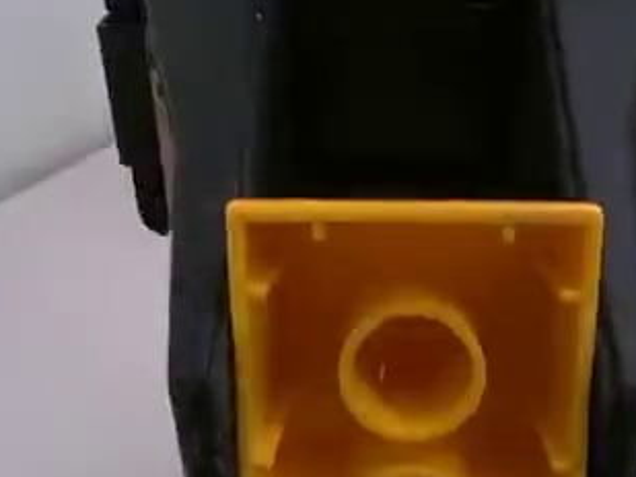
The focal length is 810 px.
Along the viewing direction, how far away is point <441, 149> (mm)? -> 134 millimetres.
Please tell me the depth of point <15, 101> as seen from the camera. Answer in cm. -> The camera is 57.8 centimetres from point <15, 101>.
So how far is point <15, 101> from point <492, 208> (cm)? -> About 56.4 centimetres, straight-line.
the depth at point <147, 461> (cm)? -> The depth is 37.9 centimetres.
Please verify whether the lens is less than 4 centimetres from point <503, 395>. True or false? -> false
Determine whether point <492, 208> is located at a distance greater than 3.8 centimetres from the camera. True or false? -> true
